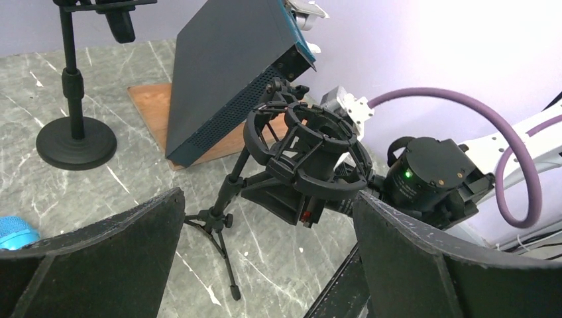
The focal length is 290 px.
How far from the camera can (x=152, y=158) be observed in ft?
1.699

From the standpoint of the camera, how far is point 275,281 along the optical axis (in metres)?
0.466

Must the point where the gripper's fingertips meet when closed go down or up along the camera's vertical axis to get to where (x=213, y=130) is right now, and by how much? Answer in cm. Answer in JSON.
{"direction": "up", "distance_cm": 6.5}

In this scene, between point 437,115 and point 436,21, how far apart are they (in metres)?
0.221

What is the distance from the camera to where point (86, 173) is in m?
0.450

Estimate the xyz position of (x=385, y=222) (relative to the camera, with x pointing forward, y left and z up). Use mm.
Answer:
(105, -39, -23)

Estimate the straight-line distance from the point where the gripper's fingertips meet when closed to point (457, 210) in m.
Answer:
0.260

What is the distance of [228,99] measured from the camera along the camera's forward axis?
0.418m

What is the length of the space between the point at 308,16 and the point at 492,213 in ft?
2.176

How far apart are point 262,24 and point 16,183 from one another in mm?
426

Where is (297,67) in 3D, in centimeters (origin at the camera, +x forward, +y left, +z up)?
(39.0, -2.4, 12.8)

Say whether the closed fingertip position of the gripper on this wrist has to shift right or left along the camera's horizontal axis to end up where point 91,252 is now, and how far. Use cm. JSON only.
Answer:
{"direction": "left", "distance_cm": 4.2}

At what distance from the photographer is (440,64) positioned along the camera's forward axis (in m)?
0.674

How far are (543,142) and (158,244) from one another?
16.38 inches

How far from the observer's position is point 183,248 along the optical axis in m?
0.439

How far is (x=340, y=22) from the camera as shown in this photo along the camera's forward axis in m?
0.775

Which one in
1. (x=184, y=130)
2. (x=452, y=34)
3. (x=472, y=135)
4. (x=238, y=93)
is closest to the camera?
(x=238, y=93)

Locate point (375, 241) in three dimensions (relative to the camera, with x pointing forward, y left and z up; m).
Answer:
(0.116, -0.039, -0.033)

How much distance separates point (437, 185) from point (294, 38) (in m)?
0.249

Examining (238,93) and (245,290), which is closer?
(238,93)

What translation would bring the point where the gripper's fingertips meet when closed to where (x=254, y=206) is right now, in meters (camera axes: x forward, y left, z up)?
(0.393, 0.043, -0.069)

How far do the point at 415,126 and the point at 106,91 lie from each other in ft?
2.425

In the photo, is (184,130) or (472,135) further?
(472,135)

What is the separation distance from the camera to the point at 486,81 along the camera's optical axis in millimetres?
632

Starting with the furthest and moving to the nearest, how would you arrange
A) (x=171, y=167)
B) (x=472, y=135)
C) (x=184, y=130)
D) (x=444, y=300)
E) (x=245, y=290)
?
(x=472, y=135)
(x=171, y=167)
(x=184, y=130)
(x=245, y=290)
(x=444, y=300)

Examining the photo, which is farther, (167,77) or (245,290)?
(167,77)

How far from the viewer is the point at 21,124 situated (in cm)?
45.7
